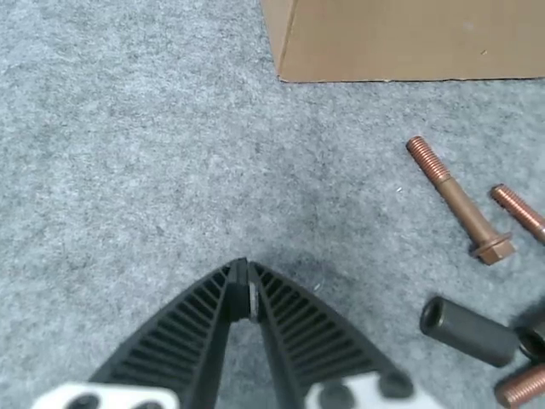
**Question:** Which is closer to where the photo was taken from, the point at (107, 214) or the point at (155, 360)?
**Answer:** From the camera's viewpoint, the closer of the point at (107, 214) and the point at (155, 360) is the point at (155, 360).

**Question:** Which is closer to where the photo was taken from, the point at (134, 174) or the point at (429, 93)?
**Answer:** From the camera's viewpoint, the closer of the point at (134, 174) and the point at (429, 93) is the point at (134, 174).

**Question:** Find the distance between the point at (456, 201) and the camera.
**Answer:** From the viewpoint of this photo, the point at (456, 201) is 19.4 cm away.

